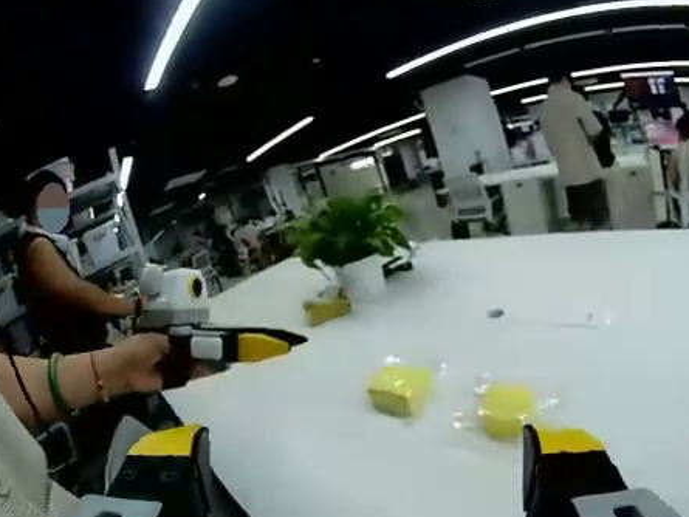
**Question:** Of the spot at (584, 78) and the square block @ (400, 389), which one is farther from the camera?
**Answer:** spot at (584, 78)

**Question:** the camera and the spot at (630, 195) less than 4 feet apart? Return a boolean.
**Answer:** False

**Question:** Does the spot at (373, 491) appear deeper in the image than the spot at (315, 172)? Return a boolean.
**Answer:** False

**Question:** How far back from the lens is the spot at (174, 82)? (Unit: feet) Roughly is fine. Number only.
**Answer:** 9

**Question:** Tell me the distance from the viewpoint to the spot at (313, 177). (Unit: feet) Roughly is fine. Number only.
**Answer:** 19

